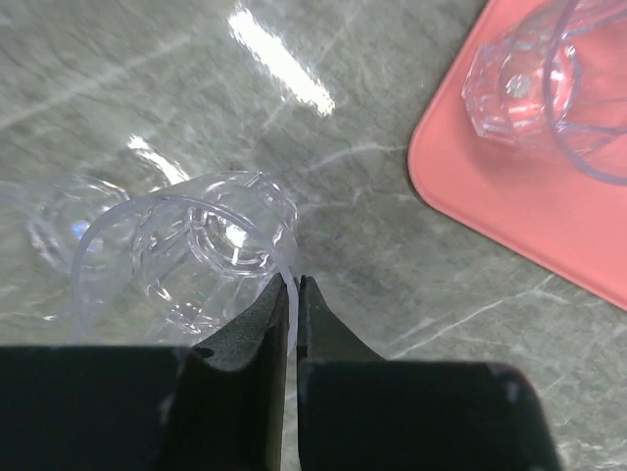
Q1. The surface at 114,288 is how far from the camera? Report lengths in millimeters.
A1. 235mm

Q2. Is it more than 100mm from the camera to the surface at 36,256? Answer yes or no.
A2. yes

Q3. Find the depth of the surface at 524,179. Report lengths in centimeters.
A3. 23.3cm

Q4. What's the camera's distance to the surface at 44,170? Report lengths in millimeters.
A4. 219mm

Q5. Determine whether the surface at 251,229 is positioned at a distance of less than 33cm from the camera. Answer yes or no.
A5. yes

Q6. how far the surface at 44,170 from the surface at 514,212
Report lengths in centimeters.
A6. 28.3cm

